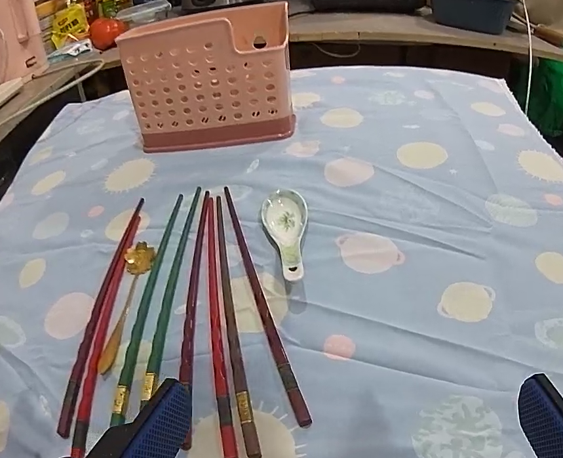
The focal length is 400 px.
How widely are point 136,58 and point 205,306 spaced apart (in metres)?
0.287

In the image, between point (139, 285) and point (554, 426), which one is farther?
point (139, 285)

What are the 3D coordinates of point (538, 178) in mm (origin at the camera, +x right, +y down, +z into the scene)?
(253, -57, 347)

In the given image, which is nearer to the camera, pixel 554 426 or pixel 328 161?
pixel 554 426

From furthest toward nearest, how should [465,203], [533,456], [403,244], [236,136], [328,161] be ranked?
[236,136] → [328,161] → [465,203] → [403,244] → [533,456]

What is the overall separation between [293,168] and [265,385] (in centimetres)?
22.7

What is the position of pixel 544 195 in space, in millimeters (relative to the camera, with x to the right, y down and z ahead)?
(244, -37, 325)

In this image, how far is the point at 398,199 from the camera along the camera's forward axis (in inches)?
13.36

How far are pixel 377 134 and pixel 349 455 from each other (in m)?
0.340

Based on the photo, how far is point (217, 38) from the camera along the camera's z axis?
37.5 centimetres

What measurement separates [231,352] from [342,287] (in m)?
0.087

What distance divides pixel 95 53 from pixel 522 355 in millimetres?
921

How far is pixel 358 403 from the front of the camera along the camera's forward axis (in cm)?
20.8

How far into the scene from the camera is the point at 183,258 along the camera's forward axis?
318 mm

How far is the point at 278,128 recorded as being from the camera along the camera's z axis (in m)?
0.445

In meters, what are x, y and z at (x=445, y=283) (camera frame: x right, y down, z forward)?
(0.113, 0.037, 0.264)

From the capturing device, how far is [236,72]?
400 millimetres

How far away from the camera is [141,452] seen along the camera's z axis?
0.268 feet

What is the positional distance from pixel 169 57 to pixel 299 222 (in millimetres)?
232

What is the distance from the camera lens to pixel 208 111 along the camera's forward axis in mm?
431

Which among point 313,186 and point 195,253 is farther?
point 313,186

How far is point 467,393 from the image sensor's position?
0.654ft

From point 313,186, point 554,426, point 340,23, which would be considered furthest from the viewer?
point 340,23
